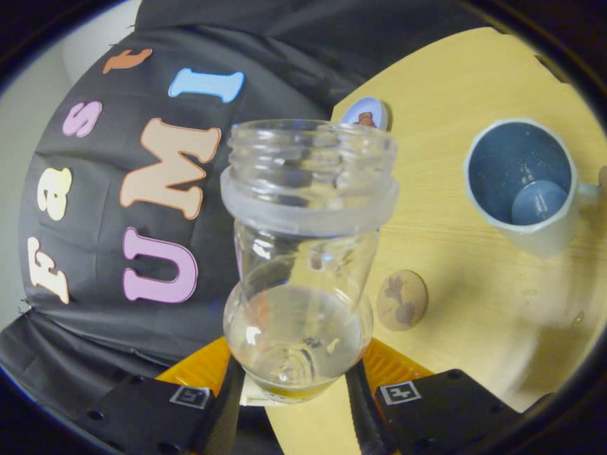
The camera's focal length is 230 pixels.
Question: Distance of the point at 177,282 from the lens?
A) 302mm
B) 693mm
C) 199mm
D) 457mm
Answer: B

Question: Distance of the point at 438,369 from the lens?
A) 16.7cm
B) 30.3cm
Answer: A

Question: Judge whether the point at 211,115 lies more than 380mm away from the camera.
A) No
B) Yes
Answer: B

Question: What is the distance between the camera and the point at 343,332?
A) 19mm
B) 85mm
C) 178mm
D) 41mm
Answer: B

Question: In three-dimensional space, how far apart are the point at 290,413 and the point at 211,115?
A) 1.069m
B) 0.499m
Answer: A

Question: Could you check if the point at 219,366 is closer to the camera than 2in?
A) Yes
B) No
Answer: B

